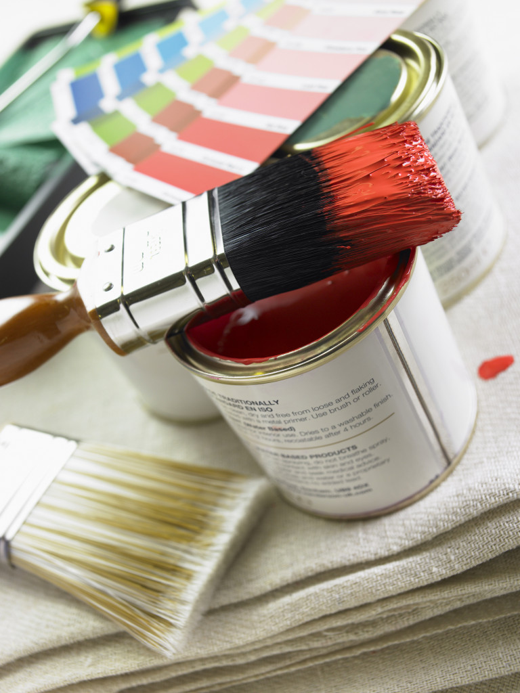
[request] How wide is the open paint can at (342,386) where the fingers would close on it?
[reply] 8.6 centimeters
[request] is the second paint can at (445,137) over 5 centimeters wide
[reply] Yep
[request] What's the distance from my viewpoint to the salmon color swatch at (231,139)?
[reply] 39.4 centimeters
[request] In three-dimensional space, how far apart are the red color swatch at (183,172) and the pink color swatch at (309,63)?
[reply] 7.1 centimeters
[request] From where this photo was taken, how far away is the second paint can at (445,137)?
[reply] 35.5 centimeters
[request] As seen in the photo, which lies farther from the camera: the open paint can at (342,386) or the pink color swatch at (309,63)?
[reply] The pink color swatch
